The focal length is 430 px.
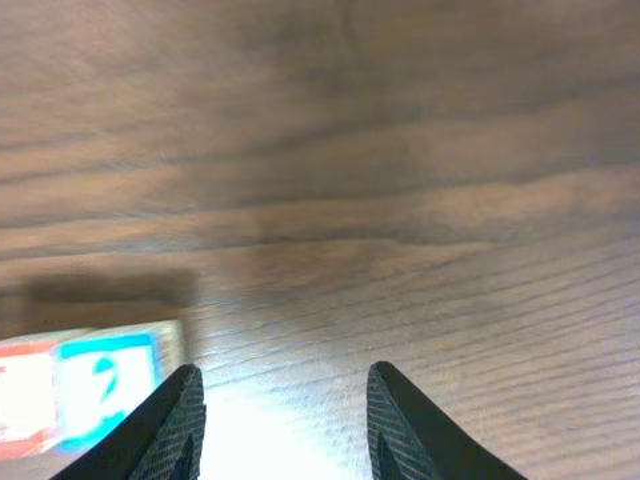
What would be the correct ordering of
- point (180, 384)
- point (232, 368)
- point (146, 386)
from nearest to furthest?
point (180, 384) < point (146, 386) < point (232, 368)

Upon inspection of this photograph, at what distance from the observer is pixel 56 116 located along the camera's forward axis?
0.15 meters

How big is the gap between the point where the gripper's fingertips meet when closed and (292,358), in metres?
0.06

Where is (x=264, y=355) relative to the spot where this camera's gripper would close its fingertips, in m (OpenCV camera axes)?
(-0.011, 0.006, 0.058)

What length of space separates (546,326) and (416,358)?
4.7 cm

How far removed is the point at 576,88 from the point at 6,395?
217 mm

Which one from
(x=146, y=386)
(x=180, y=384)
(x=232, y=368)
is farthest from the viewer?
(x=232, y=368)

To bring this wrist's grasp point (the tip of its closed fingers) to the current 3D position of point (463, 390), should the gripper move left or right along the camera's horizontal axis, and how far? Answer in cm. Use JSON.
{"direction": "right", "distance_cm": 5.9}

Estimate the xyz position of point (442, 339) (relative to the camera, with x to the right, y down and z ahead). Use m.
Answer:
(0.043, 0.035, 0.158)

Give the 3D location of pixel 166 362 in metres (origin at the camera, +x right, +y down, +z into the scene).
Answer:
(-0.055, 0.043, 0.149)

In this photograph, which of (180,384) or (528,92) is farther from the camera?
(528,92)

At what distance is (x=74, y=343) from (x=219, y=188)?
0.229 feet

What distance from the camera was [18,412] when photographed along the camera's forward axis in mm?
116

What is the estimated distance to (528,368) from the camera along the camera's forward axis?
0.16m

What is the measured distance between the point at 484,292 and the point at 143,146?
13.5cm

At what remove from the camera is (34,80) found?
152 millimetres

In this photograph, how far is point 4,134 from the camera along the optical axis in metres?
0.15

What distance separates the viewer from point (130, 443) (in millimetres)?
59

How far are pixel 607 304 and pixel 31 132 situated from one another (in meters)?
0.22

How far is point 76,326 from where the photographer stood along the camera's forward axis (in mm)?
148

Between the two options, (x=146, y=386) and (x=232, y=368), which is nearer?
(x=146, y=386)

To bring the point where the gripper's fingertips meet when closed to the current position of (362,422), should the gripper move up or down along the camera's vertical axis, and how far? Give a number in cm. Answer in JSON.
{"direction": "down", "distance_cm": 2.9}

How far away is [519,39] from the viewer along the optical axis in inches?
6.60

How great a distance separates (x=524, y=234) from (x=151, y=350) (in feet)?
0.44

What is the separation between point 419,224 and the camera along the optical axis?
160 mm

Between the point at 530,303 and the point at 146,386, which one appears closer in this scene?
the point at 146,386

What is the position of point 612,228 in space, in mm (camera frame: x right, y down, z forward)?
(105, -4, 165)
